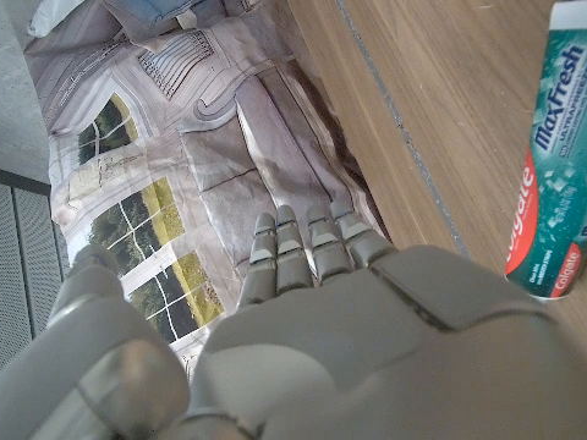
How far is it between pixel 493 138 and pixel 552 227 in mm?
89

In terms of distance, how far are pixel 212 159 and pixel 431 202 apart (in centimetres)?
48.6

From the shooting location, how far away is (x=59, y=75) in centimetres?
78.4

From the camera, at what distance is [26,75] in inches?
36.26

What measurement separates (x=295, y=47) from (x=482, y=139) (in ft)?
1.925

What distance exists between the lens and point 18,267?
45.14 inches

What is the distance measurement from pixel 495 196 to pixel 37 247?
1772mm

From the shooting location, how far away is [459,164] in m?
0.297

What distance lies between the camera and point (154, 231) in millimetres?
596

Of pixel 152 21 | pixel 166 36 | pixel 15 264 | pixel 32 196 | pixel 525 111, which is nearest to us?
pixel 525 111

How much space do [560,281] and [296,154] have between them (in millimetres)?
515

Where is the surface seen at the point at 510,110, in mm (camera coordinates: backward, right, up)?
(-218, 157, 73)

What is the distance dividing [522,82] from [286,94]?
52.4cm

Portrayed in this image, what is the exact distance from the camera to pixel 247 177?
63.9 cm

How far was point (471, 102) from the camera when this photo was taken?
252mm

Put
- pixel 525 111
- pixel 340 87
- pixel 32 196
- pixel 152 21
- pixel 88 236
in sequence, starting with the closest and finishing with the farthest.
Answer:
1. pixel 525 111
2. pixel 340 87
3. pixel 88 236
4. pixel 152 21
5. pixel 32 196

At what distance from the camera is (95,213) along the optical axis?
0.620m

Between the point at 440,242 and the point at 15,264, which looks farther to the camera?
the point at 15,264

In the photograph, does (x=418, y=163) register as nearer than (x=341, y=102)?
Yes

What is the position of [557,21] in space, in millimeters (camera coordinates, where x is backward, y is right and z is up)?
(-163, 140, 98)

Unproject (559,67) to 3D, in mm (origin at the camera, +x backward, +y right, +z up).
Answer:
(-163, 142, 75)

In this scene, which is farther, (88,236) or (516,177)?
(88,236)

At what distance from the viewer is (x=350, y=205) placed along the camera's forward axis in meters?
0.645
